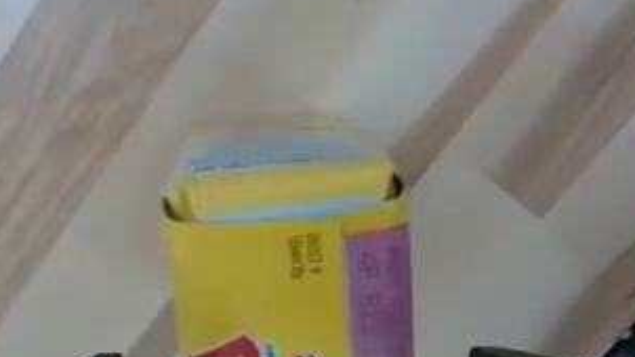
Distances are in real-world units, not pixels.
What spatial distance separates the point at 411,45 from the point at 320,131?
39 mm

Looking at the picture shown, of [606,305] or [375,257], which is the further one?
[606,305]

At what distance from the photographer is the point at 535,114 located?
0.782 ft

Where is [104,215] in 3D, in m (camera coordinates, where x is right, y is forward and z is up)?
(-0.074, 0.228, -0.012)

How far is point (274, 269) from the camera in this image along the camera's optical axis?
0.109 meters

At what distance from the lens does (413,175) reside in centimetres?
23.8

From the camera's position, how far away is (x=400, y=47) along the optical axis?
0.753 ft

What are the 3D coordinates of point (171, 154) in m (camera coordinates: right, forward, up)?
(-0.049, 0.227, 0.008)

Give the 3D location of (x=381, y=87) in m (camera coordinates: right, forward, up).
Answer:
(0.020, 0.231, 0.029)

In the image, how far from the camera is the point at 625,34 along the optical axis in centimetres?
23.7

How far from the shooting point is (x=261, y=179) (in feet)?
0.370

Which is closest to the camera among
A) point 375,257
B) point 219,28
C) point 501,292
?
point 375,257

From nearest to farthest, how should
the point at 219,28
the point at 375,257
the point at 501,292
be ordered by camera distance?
the point at 375,257
the point at 219,28
the point at 501,292

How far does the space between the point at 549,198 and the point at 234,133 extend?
0.110 metres

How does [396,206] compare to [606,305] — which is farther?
[606,305]

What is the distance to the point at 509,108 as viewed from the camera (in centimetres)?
23.7

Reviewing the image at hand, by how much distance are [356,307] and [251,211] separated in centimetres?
2.4

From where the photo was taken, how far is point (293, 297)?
110 mm

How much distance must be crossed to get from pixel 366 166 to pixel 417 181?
125mm

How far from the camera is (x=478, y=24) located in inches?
9.09

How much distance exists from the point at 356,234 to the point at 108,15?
142 millimetres

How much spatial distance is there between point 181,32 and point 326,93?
5.1 cm

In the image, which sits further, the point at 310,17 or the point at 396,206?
the point at 310,17
